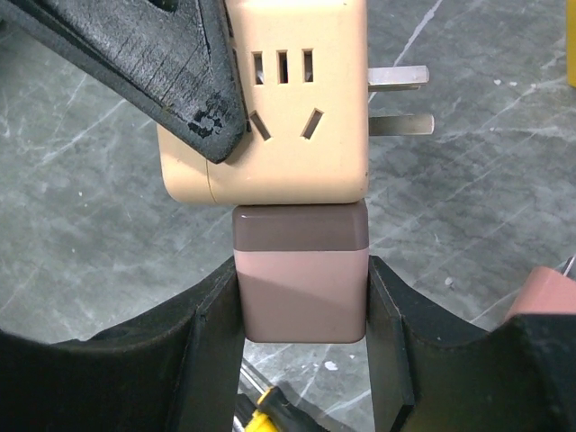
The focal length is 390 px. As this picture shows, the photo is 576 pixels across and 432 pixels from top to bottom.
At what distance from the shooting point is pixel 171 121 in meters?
0.097

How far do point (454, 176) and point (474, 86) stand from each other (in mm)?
68

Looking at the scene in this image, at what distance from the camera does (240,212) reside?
117mm

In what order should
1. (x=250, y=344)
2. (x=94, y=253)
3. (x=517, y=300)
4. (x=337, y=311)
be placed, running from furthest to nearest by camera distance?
(x=94, y=253) → (x=250, y=344) → (x=517, y=300) → (x=337, y=311)

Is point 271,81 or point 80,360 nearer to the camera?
point 80,360

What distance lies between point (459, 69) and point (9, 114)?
37.1cm

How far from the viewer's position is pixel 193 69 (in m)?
0.094

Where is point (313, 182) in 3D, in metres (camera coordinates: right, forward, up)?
(0.007, 0.103, 0.009)

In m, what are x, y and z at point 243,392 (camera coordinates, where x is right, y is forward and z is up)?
(-0.029, 0.261, -0.117)

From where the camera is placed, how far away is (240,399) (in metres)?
0.257

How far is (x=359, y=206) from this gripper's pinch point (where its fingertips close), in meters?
0.044

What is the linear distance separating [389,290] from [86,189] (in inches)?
11.46

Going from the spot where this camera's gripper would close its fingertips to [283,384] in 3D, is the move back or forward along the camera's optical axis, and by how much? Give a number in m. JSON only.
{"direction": "forward", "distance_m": 0.111}

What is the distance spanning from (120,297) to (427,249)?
22.4 centimetres

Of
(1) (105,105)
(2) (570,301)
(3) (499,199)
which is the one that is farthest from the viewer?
(1) (105,105)

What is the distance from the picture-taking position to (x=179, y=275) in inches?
11.48

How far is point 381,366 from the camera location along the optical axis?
10.1 cm

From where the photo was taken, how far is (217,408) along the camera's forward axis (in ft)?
0.331

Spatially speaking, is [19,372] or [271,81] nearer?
[19,372]

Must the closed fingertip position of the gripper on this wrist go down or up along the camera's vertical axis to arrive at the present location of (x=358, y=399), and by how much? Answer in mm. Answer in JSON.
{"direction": "down", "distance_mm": 100}

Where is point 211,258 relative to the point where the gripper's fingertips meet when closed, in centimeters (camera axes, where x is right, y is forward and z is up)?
(-6.3, 13.9, -1.3)

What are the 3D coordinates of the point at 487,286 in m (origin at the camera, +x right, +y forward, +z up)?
(0.128, 0.240, -0.046)

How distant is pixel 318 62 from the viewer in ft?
0.312

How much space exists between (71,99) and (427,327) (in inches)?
14.12

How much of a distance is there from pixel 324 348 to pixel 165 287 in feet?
0.405

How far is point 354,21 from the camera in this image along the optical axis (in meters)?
0.092
